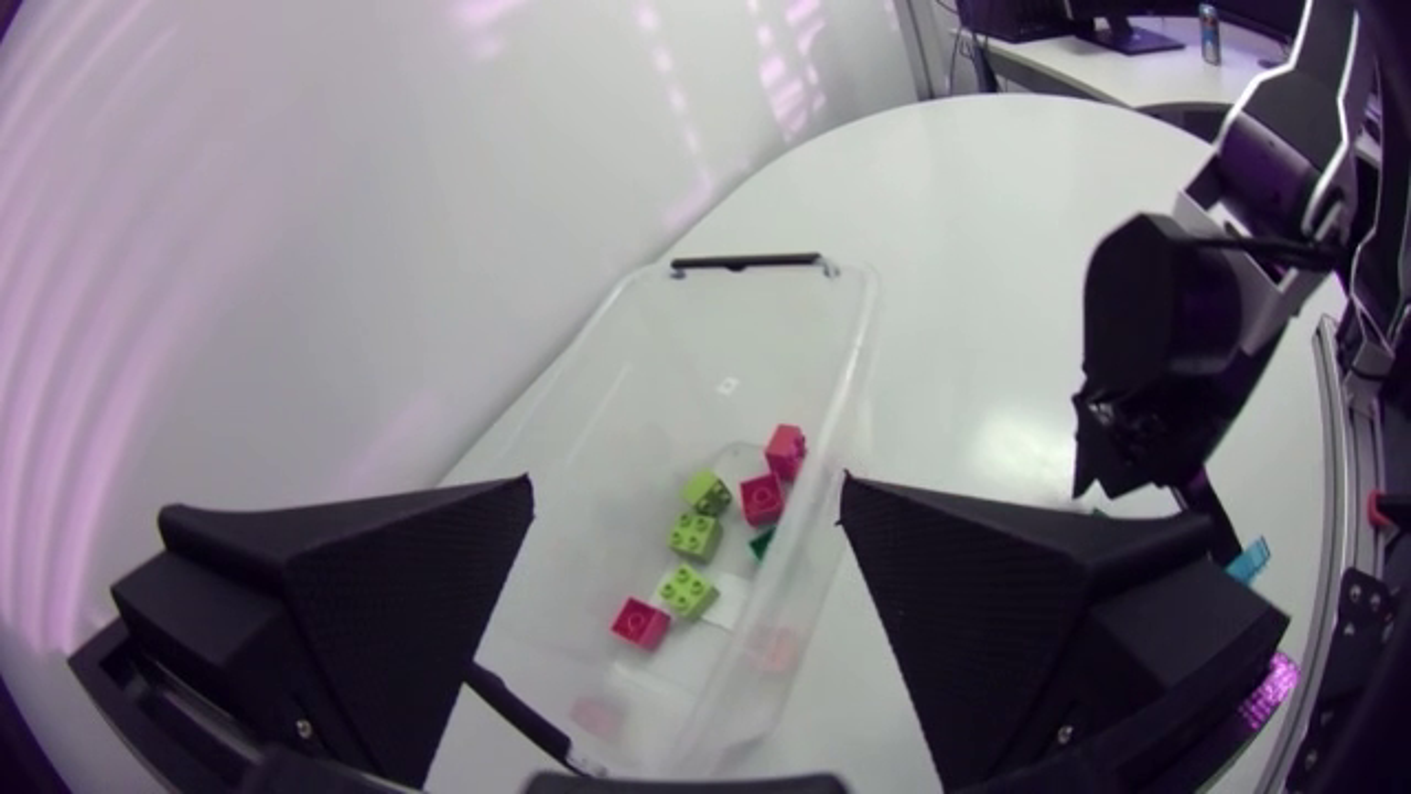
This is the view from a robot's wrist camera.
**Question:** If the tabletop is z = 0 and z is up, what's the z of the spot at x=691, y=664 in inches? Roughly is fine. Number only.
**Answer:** 0

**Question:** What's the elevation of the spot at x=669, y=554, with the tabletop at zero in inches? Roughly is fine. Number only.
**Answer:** 0

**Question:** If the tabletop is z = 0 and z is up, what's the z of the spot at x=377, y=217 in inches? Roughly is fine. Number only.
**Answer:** 12

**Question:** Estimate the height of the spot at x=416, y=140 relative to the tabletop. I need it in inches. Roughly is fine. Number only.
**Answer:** 13

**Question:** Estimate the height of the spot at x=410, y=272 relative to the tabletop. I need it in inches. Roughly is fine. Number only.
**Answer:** 9

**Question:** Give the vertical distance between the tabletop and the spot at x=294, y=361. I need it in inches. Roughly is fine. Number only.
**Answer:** 10

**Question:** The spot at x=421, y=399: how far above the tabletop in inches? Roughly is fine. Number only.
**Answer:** 4

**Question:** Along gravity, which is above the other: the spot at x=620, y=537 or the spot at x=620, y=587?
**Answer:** spot at x=620, y=537

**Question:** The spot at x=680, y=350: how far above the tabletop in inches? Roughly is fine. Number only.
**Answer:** 4

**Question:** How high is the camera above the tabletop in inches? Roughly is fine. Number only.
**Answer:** 14

